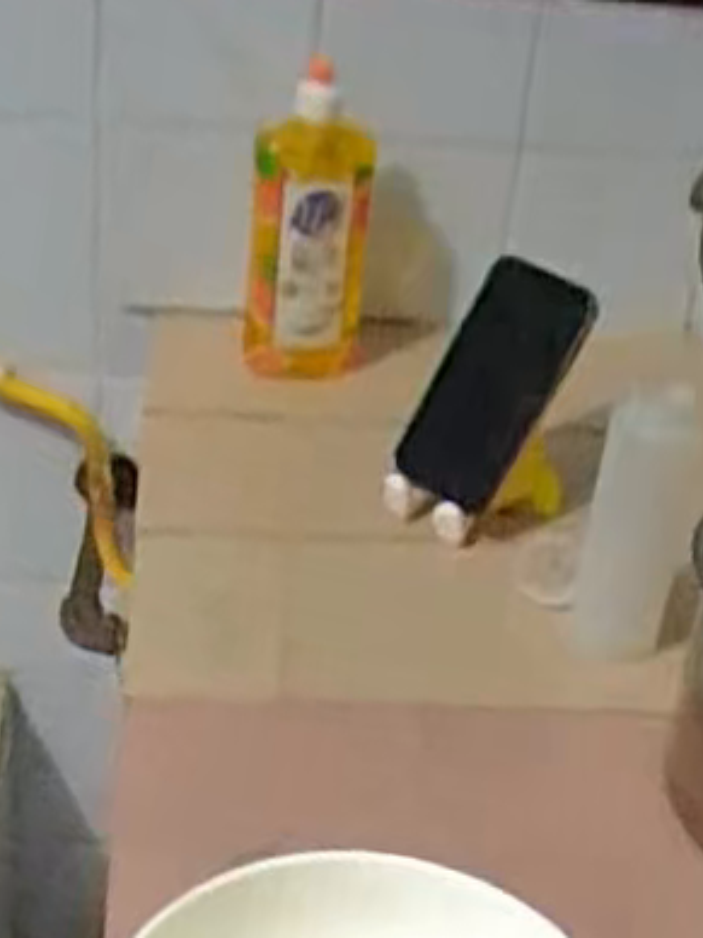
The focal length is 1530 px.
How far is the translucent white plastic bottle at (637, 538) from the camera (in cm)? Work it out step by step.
Endpoints: (665, 385), (613, 659)
Actual span ≈ 15.2 cm
Span in pixels = √((665 − 613)² + (659 − 385)²) = 279 px
Depth = focal length × actual span / span in pixels = 1530 × 15.2 / 279 = 83.4 cm
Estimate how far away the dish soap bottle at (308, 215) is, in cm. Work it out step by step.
Endpoints: (318, 54), (298, 379)
Actual span ≈ 21.5 cm
Span in pixels = √((318 − 298)² + (379 − 54)²) = 326 px
Depth = focal length × actual span / span in pixels = 1530 × 21.5 / 326 = 100.9 cm
